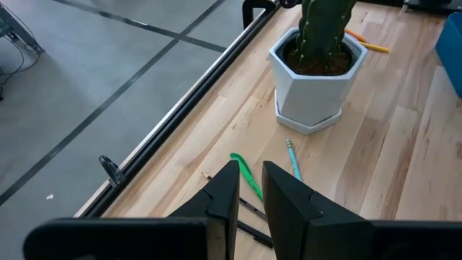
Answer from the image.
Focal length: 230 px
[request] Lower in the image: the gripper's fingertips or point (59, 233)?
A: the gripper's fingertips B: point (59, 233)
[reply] B
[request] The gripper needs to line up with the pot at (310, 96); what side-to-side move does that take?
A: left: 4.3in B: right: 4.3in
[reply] B
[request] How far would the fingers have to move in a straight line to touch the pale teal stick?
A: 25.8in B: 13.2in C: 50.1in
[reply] B
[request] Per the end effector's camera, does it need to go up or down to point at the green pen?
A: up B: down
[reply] B
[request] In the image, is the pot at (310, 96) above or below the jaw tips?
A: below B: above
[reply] B
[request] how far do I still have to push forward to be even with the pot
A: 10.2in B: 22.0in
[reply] A
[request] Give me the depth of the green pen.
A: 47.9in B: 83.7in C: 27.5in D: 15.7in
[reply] D
